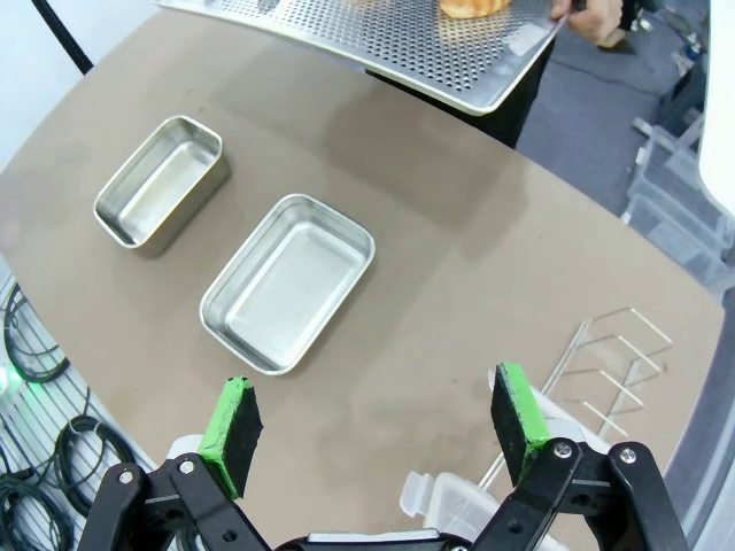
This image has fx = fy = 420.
Depth ordering question: the point at (203, 388) in front of the point at (487, 145) relative to the camera? True or false? Answer: True
is the point at (625, 204) behind the point at (182, 223) depth-wise
True or false? Answer: True
Range to the point at (107, 400)? Roughly is fine. Answer: 45 cm
Give me the range from the camera to the point at (395, 265). Roughly is fine. Answer: 48 cm
The point at (203, 388) to the point at (107, 400), how far? Roughly is fine. Answer: 15 cm
Range to the point at (448, 388)? Roughly is fine. Answer: 44 cm
Next, the distance between the point at (487, 145) and the point at (448, 388). Roughly is fine. Answer: 32 cm
